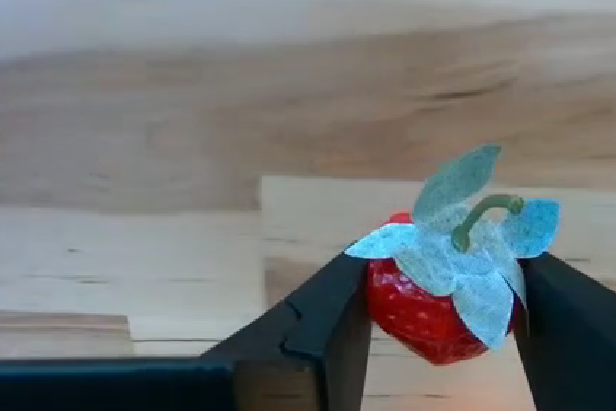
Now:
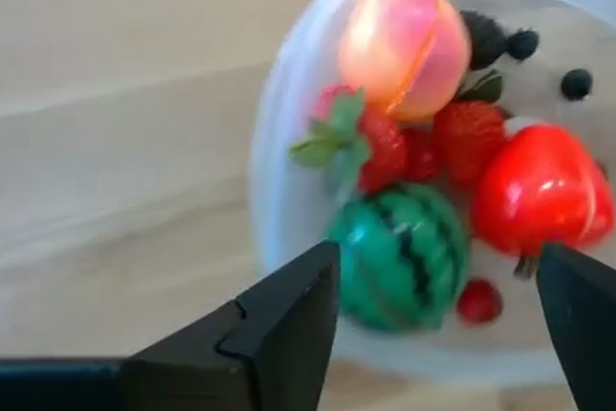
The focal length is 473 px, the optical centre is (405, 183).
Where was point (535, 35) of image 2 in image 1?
out of view
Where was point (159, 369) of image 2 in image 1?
on the gripper
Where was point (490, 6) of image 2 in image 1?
out of view
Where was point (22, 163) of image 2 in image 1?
out of view
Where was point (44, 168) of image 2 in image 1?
out of view
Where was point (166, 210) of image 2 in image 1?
out of view
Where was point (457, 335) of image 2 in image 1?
out of view
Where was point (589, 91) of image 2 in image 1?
out of view
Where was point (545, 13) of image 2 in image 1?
out of view
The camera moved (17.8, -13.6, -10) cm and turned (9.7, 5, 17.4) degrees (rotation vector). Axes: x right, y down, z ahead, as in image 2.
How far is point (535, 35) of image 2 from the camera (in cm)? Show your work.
Match in image 1: out of view, so can't triangulate
Estimated depth ≈ 23.0 cm
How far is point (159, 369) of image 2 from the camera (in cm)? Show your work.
Match in image 1: it moves with the camera, so can't triangulate
Estimated depth ≈ 4.0 cm
